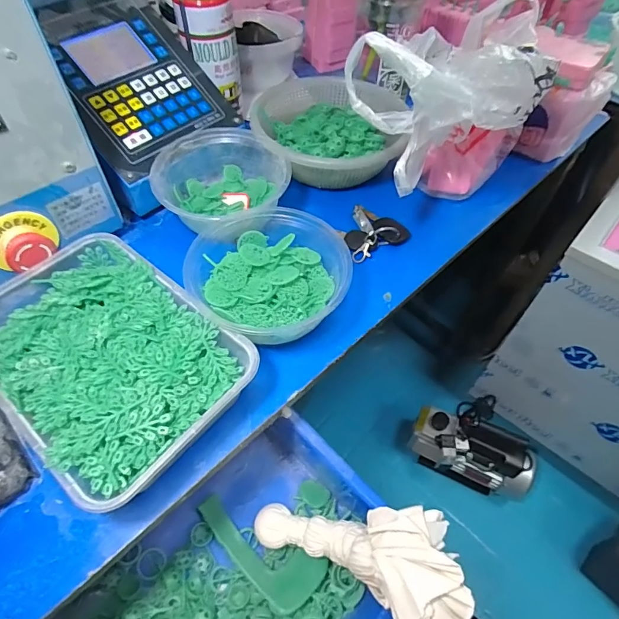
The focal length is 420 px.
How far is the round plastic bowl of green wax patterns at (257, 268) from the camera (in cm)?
37.6
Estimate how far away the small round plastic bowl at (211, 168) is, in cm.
44.0
